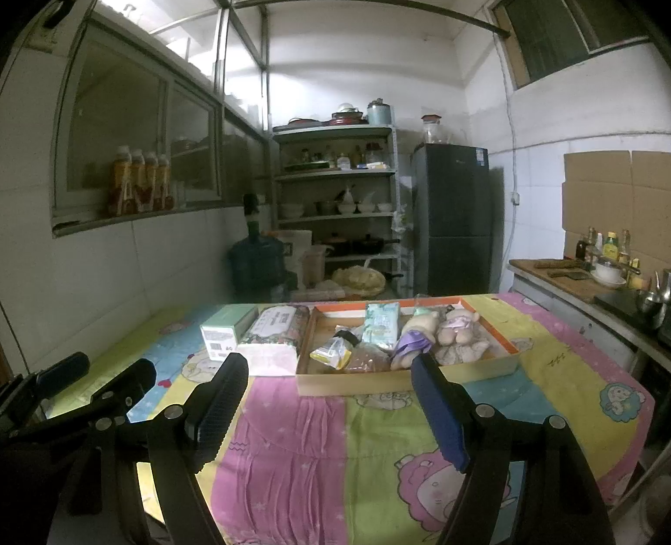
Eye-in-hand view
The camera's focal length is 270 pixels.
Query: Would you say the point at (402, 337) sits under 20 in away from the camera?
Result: yep
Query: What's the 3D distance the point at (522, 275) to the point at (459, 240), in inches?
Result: Roughly 37.2 in in a straight line.
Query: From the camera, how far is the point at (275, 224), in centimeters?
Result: Maybe 206.3 cm.
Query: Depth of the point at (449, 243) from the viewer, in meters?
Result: That's 1.925 m.
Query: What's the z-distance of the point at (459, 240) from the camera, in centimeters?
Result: Roughly 192.2 cm from the viewpoint.
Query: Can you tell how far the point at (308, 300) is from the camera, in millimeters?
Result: Around 1177 mm.
